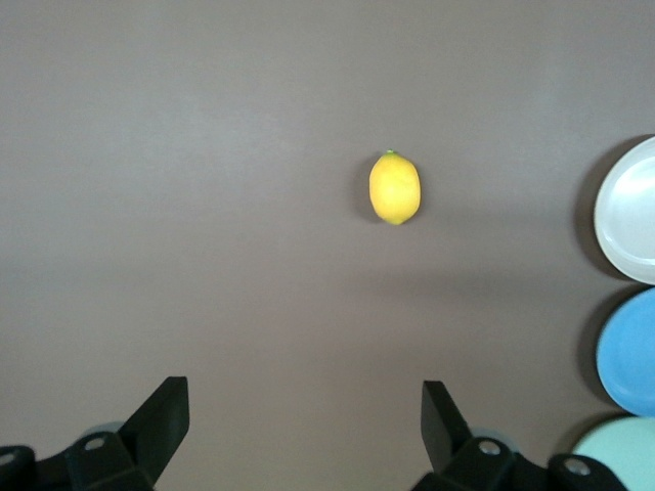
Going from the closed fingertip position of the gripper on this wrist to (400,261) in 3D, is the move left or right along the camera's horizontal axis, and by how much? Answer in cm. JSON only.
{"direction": "right", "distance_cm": 10.7}

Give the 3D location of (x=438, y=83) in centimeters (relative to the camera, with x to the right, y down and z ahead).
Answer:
(13.9, -21.5, 50.8)

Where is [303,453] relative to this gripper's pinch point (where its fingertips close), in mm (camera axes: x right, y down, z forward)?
(-32, 251, 441)

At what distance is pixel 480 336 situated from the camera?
1.857 ft

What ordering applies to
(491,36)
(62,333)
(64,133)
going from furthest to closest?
(62,333)
(64,133)
(491,36)

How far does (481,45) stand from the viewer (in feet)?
1.636

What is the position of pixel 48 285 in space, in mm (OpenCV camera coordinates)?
(-407, 52, 568)

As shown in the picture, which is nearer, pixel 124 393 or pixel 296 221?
pixel 296 221

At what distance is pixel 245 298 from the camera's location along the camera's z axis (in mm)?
564

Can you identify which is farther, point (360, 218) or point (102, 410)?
point (102, 410)

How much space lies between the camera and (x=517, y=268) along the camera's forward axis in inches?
21.57

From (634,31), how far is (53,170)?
77.6 centimetres

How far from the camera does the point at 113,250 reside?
55.6 centimetres

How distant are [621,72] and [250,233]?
52.5 cm

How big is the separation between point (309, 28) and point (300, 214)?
23.7 cm

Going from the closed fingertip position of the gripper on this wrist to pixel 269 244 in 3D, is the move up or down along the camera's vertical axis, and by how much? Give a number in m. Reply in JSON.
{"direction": "up", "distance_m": 0.069}

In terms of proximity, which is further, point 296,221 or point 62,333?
point 62,333

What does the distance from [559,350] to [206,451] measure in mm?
550

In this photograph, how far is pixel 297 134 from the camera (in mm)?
523

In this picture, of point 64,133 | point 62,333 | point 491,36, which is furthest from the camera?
point 62,333

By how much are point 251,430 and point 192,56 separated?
1.756ft

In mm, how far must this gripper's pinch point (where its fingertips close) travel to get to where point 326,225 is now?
392

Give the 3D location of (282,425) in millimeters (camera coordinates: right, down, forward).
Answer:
(-72, 265, 598)

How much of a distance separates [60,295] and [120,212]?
15.6 centimetres

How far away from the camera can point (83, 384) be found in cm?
59.4

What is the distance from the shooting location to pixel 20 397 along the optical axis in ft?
1.971

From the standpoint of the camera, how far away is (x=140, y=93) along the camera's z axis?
1.700 feet
